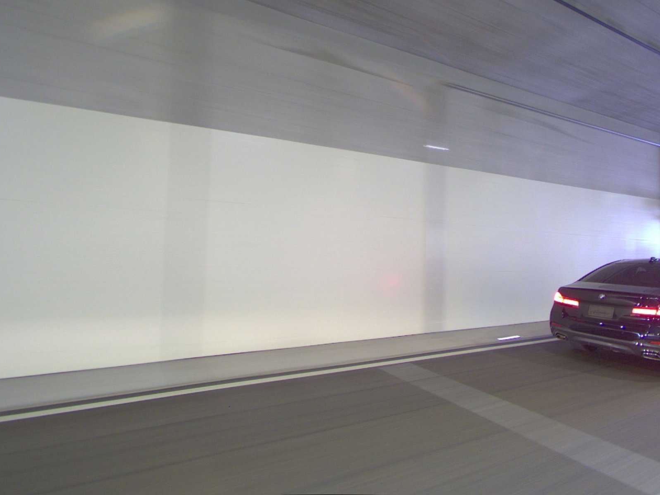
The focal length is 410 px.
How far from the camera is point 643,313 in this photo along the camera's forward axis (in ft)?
14.7

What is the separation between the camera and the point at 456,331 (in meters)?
7.51

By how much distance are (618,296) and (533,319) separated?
1004mm

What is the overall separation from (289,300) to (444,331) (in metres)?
3.14

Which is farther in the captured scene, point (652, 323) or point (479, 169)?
point (479, 169)

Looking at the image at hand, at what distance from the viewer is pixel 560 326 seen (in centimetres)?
501

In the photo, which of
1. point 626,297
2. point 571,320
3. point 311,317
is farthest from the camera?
point 311,317

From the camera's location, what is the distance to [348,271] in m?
6.62

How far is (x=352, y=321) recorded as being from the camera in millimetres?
6701

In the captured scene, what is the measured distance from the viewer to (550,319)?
5115mm

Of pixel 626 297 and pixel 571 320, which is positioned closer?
pixel 626 297

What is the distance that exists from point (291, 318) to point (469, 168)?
4604mm

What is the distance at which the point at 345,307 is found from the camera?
21.6 feet

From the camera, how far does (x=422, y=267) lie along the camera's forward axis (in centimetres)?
738

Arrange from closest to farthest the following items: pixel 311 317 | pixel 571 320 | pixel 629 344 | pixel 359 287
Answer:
1. pixel 629 344
2. pixel 571 320
3. pixel 311 317
4. pixel 359 287

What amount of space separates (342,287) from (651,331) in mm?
3945

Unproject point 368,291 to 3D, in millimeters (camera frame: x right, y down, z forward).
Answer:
(640, 715, 6792)

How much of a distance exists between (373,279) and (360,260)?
0.44m

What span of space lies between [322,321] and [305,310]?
1.11ft

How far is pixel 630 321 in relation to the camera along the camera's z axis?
4476mm

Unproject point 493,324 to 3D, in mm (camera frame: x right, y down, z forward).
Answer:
(3336, 1515, 8246)

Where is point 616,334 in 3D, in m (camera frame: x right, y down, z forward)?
(3.21, 0.94, 4.51)

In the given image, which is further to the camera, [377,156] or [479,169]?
[479,169]
